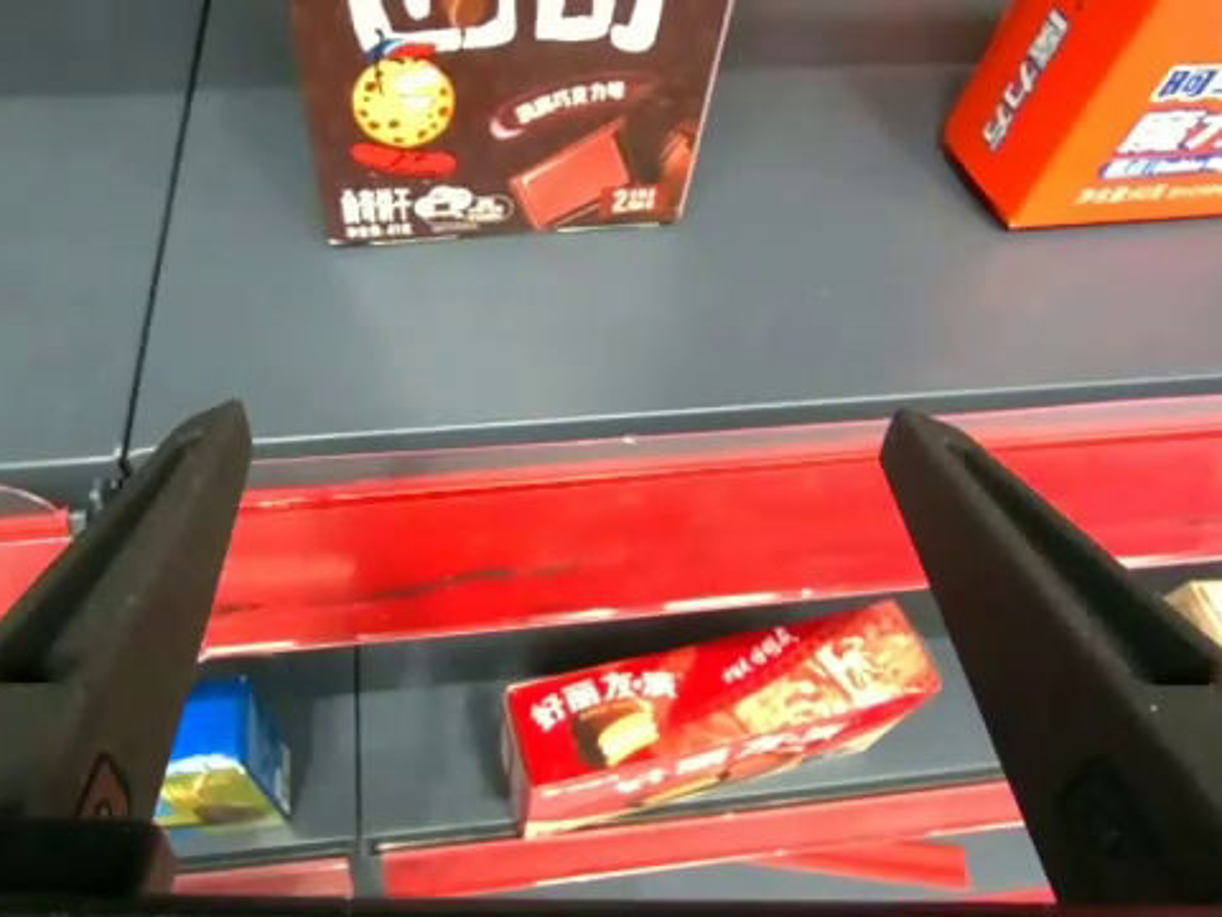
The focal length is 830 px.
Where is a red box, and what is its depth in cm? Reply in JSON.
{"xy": [724, 714], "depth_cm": 45.4}
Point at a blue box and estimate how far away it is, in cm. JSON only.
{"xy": [212, 750], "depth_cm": 42.9}
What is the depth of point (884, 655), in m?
0.47
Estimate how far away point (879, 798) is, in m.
0.55
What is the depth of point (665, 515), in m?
0.18
